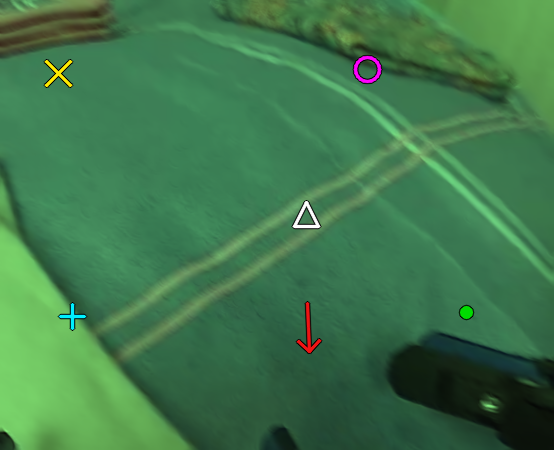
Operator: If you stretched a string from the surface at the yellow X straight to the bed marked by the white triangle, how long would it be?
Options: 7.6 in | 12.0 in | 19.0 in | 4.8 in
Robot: 7.6 in
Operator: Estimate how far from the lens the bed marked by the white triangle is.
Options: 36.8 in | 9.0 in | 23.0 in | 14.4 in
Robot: 9.0 in
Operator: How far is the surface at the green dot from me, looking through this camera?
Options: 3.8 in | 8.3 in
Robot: 8.3 in
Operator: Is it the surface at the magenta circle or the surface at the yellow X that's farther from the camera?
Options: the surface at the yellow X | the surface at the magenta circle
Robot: the surface at the magenta circle
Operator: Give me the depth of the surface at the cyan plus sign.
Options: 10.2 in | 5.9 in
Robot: 5.9 in
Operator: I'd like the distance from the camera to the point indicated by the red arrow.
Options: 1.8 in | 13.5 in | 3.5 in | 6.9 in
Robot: 6.9 in
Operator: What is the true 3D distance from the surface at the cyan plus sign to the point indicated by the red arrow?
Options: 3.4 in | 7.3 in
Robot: 3.4 in
